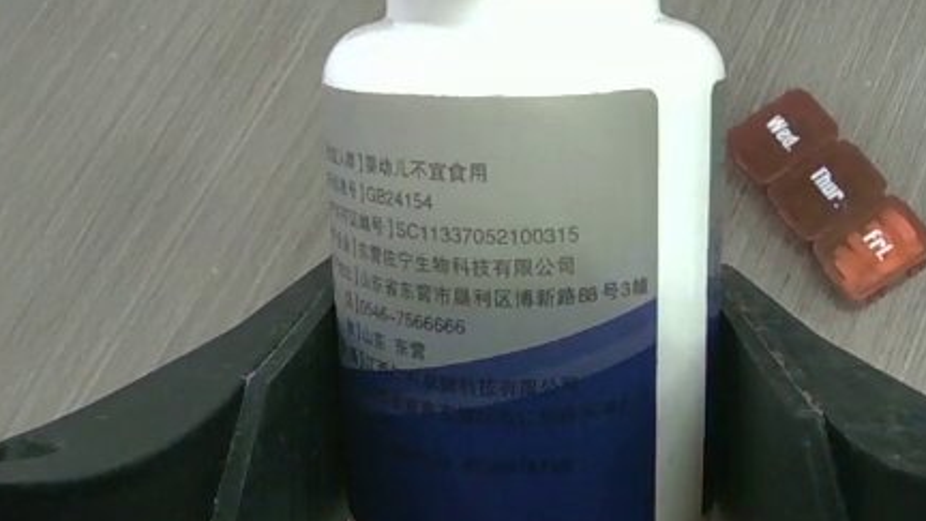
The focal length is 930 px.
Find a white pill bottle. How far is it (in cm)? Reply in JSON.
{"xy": [521, 136], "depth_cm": 9.6}
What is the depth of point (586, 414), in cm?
10.3
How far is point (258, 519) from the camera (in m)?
0.089
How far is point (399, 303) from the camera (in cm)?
10.4
